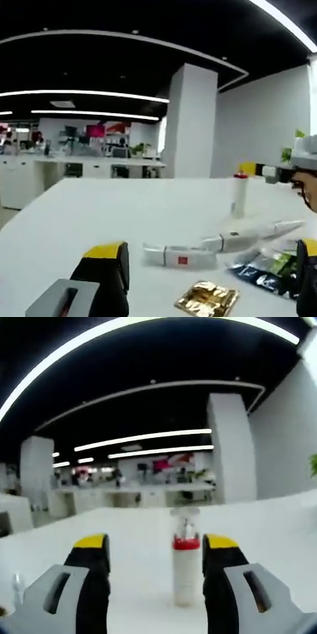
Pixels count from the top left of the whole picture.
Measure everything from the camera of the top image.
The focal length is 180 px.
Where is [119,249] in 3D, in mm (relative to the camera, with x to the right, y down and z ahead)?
(-28, 56, 100)

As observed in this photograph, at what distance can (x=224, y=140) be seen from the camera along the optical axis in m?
3.839

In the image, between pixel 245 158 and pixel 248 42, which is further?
pixel 245 158

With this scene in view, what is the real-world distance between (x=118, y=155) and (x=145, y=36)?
2.910 metres

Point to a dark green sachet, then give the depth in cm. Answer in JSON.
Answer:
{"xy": [265, 262], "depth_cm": 22.0}

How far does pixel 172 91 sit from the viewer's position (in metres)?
3.402

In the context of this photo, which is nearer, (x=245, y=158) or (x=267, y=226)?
(x=267, y=226)

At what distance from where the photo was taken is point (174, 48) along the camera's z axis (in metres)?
2.647

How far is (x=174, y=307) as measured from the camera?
0.160 metres

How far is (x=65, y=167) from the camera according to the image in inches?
119.99

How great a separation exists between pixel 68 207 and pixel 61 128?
5163 mm

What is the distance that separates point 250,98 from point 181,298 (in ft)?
12.059

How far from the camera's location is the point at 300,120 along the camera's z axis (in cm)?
193.2

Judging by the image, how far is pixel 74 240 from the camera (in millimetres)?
314

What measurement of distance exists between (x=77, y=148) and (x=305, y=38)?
210.61 inches

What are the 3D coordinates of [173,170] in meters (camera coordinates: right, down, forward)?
(0.255, 0.199, 3.008)

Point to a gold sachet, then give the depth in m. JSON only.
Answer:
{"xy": [206, 301], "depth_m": 0.162}

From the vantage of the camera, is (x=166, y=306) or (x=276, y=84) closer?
(x=166, y=306)

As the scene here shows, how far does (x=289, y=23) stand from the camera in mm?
1124
